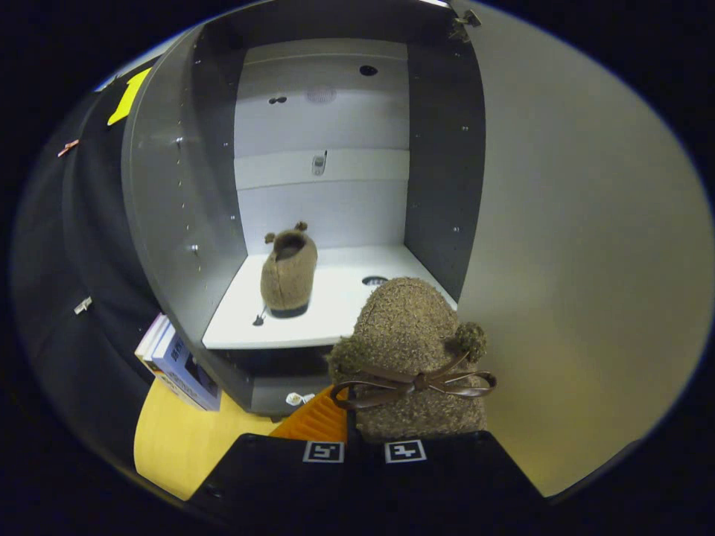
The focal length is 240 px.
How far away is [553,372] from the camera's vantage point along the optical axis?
5.42 inches

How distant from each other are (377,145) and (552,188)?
1.176 ft

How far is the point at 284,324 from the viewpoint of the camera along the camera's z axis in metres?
0.284

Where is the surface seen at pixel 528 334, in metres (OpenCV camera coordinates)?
(0.155, 0.068, 0.174)

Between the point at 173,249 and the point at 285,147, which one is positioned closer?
the point at 173,249

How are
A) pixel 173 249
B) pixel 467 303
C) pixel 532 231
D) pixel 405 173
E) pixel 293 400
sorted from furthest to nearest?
pixel 405 173 > pixel 293 400 > pixel 467 303 > pixel 173 249 > pixel 532 231

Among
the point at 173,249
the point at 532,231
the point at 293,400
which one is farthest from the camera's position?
the point at 293,400

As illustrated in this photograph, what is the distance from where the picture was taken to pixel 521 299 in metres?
0.184

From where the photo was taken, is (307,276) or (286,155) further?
(286,155)

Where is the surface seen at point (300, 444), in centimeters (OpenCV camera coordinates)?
(-2.2, 7.2, 6.4)

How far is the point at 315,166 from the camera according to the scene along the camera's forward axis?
0.414 metres

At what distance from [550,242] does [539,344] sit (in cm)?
10.1

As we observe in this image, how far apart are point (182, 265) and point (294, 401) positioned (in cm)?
31.1

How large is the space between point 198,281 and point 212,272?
4.3cm

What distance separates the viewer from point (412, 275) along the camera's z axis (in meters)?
0.395

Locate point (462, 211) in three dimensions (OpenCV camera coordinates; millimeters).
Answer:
(129, -81, 274)

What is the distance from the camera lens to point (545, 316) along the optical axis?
0.508 feet

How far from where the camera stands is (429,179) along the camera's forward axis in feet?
1.178

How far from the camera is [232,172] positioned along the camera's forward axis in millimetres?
369

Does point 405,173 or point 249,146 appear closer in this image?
point 249,146

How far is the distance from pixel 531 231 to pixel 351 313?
0.764 ft

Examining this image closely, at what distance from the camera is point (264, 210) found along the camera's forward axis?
43.7 centimetres

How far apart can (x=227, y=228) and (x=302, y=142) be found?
220 mm
